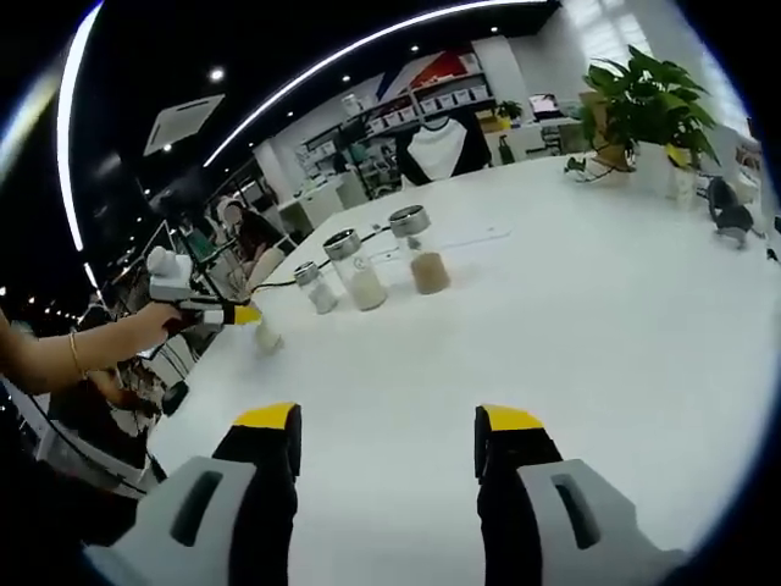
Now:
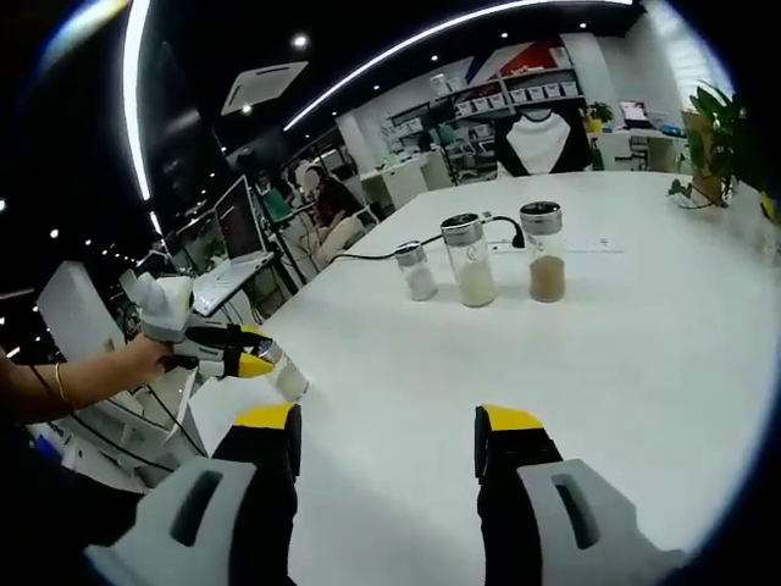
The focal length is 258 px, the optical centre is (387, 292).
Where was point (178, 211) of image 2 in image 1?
[110, 260]
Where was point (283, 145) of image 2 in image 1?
[204, 183]
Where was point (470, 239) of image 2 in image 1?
[349, 251]
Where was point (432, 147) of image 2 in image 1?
[347, 167]
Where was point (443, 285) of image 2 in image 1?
[341, 296]
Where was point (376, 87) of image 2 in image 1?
[290, 113]
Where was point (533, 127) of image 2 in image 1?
[432, 136]
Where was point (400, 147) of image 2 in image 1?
[317, 171]
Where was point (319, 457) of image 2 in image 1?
hidden
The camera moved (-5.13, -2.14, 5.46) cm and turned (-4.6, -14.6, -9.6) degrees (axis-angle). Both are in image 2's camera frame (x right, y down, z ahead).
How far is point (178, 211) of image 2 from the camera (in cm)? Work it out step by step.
Same point in image 1: (110, 260)
Lens distortion: too large to triangulate
Estimated depth: about 350.2 cm
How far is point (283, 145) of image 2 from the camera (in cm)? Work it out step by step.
Same point in image 1: (204, 183)
Lens distortion: too large to triangulate
Estimated depth: about 158.1 cm
